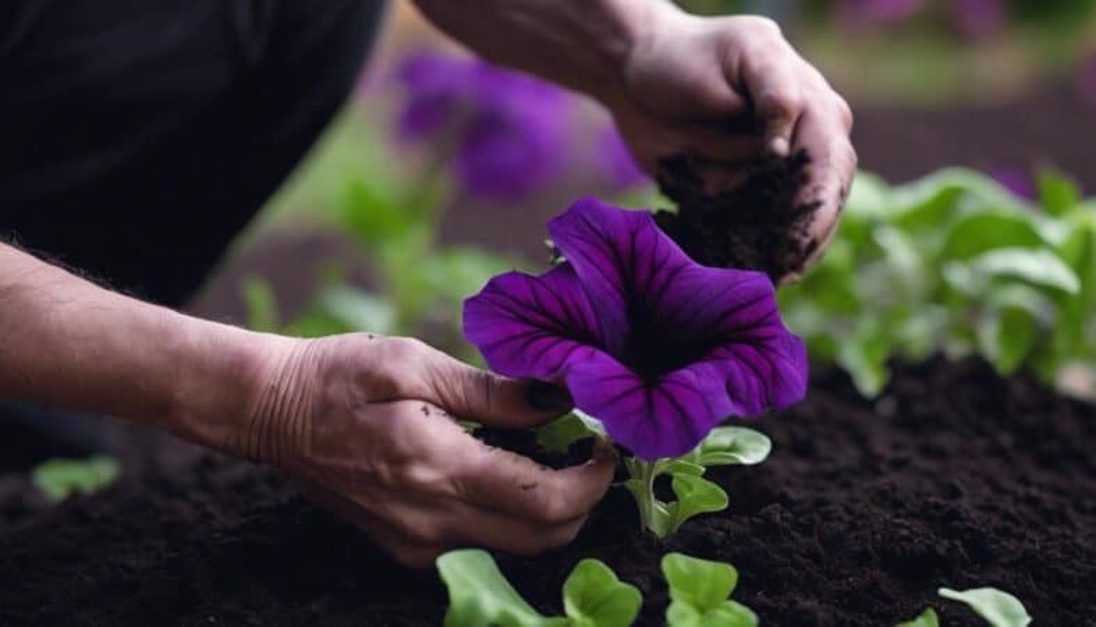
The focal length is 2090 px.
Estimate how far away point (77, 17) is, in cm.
111.1
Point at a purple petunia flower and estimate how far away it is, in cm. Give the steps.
Pixel: (639, 332)
Opposite edges: (486, 287), (804, 382)
Apparent span = sqrt((804 - 486)**2 + (382 - 287)**2) = 332 px
Real span ~ 12.5 cm
Depth = focal length * real span / apparent span = 2090 * 12.5 / 332 = 78.7 cm
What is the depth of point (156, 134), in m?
1.172
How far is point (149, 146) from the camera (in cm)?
117.9
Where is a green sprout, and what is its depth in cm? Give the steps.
Pixel: (74, 477)
Opposite edges: (32, 481), (120, 470)
Apparent span = sqrt((120 - 32)**2 + (481 - 470)**2) = 89 px
Real span ~ 4.5 cm
Depth = focal length * real span / apparent span = 2090 * 4.5 / 89 = 105.7 cm
